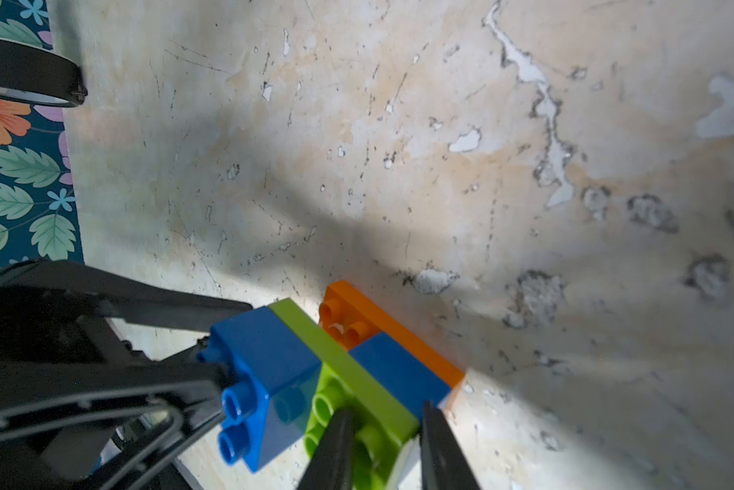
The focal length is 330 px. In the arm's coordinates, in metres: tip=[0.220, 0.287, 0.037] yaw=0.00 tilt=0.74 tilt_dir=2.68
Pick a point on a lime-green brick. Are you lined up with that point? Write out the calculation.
Lime-green brick: at (387, 427)
Spot straight below the gripper: (378, 427)
Error right in the image ~ 0.008 m
Error up in the image ~ 0.008 m
Image right, in the arm's axes = (cos(yaw), sin(yaw)) = (cos(0.00), sin(0.00)) = (1.000, 0.000)
Image up, in the arm's axes = (-sin(yaw), cos(yaw)) = (0.000, 1.000)
Move = error right * image right + error up * image up = 0.008 * (1.000, 0.000) + 0.008 * (0.000, 1.000) = (0.008, 0.008) m
New position = tip + move = (0.220, 0.287) + (0.008, 0.008) = (0.228, 0.295) m
Length of the move = sqrt(0.008**2 + 0.008**2) = 0.011 m
Lined up (within 0.02 m)? 0.011 < 0.02, so yes
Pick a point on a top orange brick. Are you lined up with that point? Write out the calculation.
Top orange brick: at (352, 319)
Spot straight below the gripper: (378, 427)
Error right in the image ~ -0.028 m
Error up in the image ~ 0.018 m
Image right, in the arm's axes = (cos(yaw), sin(yaw)) = (cos(0.00), sin(0.00)) = (1.000, 0.000)
Image up, in the arm's axes = (-sin(yaw), cos(yaw)) = (0.000, 1.000)
Move = error right * image right + error up * image up = -0.028 * (1.000, 0.000) + 0.018 * (0.000, 1.000) = (-0.028, 0.018) m
New position = tip + move = (0.220, 0.287) + (-0.028, 0.018) = (0.192, 0.305) m
Length of the move = sqrt((-0.028)**2 + 0.018**2) = 0.033 m
Lined up (within 0.02 m)? 0.033 >= 0.02, so no
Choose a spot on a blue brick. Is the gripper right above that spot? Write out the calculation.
Blue brick: at (274, 366)
Spot straight below the gripper: (378, 427)
Error right in the image ~ -0.025 m
Error up in the image ~ 0.016 m
Image right, in the arm's axes = (cos(yaw), sin(yaw)) = (cos(0.00), sin(0.00)) = (1.000, 0.000)
Image up, in the arm's axes = (-sin(yaw), cos(yaw)) = (0.000, 1.000)
Move = error right * image right + error up * image up = -0.025 * (1.000, 0.000) + 0.016 * (0.000, 1.000) = (-0.025, 0.016) m
New position = tip + move = (0.220, 0.287) + (-0.025, 0.016) = (0.195, 0.303) m
Length of the move = sqrt((-0.025)**2 + 0.016**2) = 0.030 m
Lined up (within 0.02 m)? 0.030 >= 0.02, so no
